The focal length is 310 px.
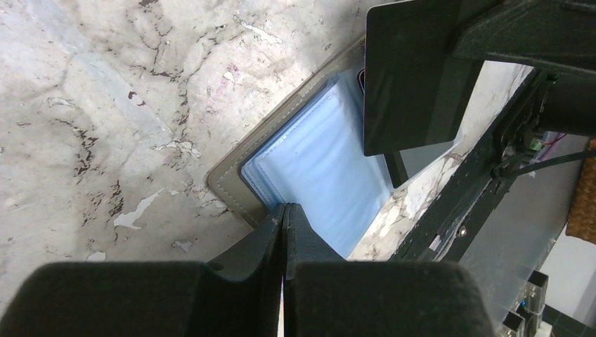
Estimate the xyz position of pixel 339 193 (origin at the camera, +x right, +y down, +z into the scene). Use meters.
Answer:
(0.021, 0.012, 0.168)

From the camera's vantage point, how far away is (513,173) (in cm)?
35.2

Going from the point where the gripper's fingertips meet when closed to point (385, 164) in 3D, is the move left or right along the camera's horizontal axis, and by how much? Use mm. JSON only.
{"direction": "right", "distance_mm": 60}

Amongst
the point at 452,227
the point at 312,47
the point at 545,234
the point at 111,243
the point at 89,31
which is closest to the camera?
the point at 89,31

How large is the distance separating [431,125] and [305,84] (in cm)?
7.1

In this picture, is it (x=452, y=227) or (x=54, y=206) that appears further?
(x=452, y=227)

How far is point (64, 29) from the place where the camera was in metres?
0.088

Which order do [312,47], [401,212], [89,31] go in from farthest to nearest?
[401,212] → [312,47] → [89,31]

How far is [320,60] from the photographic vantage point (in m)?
0.147

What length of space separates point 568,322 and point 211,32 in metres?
2.377

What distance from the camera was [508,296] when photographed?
57.2 cm

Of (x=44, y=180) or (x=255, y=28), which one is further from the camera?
(x=255, y=28)

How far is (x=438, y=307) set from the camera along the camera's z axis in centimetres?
3.1

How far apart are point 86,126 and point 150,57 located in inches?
1.22

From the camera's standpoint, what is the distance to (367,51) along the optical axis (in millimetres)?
126

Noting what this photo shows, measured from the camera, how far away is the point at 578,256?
73.61 inches

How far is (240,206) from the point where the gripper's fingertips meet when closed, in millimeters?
22

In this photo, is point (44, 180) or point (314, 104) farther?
point (314, 104)

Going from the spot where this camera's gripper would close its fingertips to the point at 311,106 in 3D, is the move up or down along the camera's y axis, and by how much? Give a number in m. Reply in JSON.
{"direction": "up", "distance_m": 0.050}

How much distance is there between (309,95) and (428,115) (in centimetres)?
6.2

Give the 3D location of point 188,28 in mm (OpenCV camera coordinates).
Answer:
(-40, -52, 108)

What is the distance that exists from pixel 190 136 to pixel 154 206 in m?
0.031

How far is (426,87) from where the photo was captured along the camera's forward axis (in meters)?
0.143

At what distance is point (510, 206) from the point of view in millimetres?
407

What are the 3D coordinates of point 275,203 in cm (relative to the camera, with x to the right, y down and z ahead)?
(-1.2, 1.5, 14.8)

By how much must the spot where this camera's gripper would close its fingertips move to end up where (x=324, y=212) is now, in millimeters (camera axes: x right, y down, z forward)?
(20, 3, 15)

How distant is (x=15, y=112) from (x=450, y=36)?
0.154m
